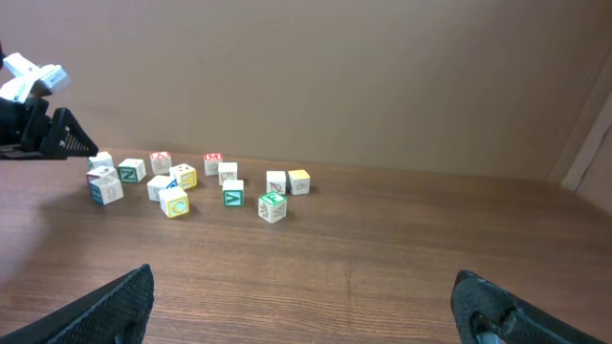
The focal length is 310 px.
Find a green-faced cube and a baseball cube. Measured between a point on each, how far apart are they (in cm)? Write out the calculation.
Green-faced cube: pixel (232, 185), depth ~ 47.0 cm
Baseball cube: pixel (184, 173), depth ~ 49.3 cm
Difference across the image ~ 8.5 cm
Depth difference = 49.3 - 47.0 = 2.3 cm
Straight-line distance = sqrt(difference across the image**2 + depth difference**2) = sqrt(8.5**2 + 2.3**2) = 8.8 cm
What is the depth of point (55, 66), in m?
0.413
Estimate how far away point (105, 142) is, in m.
0.632
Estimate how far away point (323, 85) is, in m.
0.577
